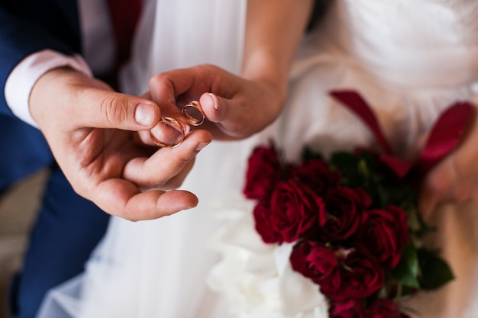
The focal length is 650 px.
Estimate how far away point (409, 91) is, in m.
0.766
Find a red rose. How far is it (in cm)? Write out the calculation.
Pixel: (295, 210)
Edges: (292, 241), (296, 181)
Apparent size = sqrt((296 - 292)^2 + (241 - 181)^2) = 60 px
Real size: about 5.3 cm
Depth = focal length * real size / apparent size = 650 * 5.3 / 60 = 57.4 cm
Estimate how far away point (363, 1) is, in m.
0.707
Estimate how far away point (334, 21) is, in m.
0.775
